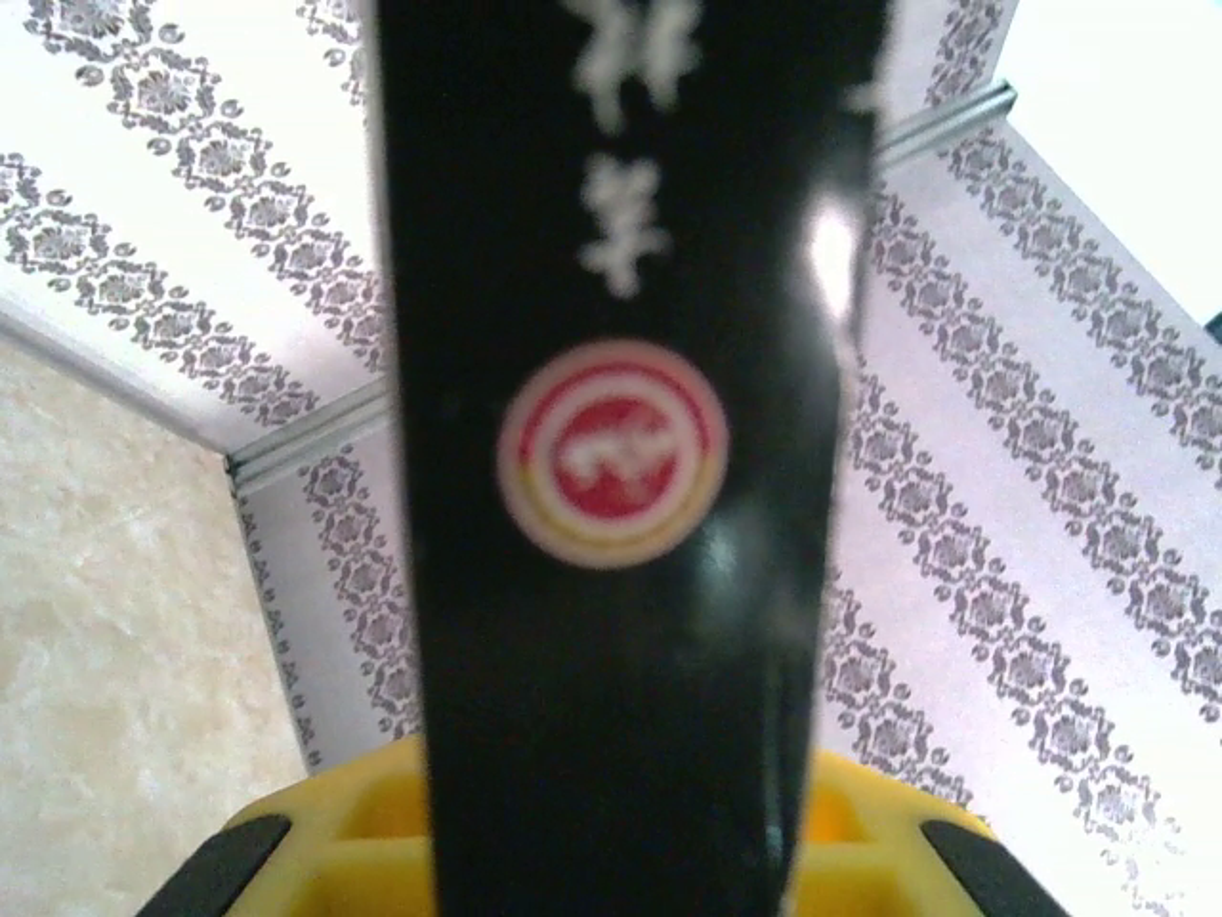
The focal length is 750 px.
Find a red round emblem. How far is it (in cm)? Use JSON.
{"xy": [613, 438], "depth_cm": 4.6}
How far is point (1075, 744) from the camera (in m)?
0.632
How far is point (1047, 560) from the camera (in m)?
0.680
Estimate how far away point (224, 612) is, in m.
0.644
